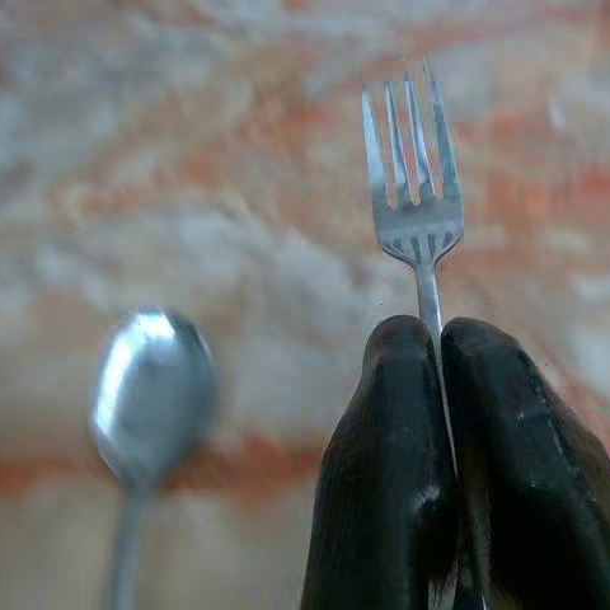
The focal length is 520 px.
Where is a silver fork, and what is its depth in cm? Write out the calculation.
Position in the image: (417, 234)
Edge pixels: (374, 217), (462, 205)
Span in pixels = sqrt((462 - 374)^2 + (217 - 205)^2) = 89 px
True span ≈ 2.2 cm
Depth = focal length * true span / span in pixels = 520 * 2.2 / 89 = 12.9 cm
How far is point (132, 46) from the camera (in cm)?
43.6
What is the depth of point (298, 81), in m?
0.345
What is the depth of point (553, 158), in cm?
24.9
